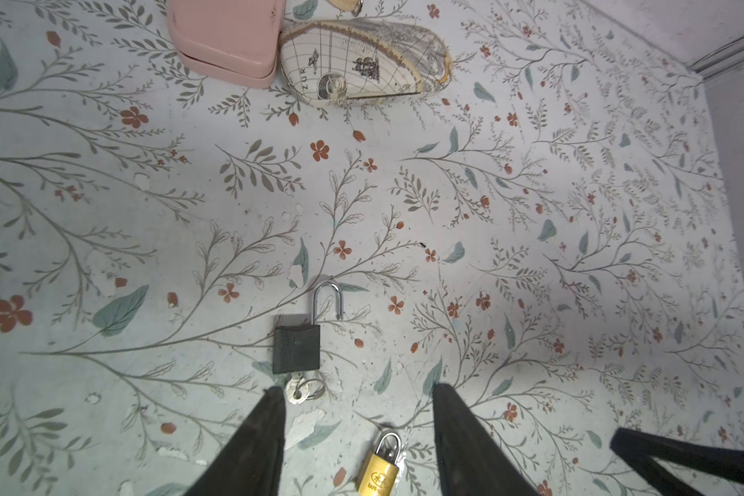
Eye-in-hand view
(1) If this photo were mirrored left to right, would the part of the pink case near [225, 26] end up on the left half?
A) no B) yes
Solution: A
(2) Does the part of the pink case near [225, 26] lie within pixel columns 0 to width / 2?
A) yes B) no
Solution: A
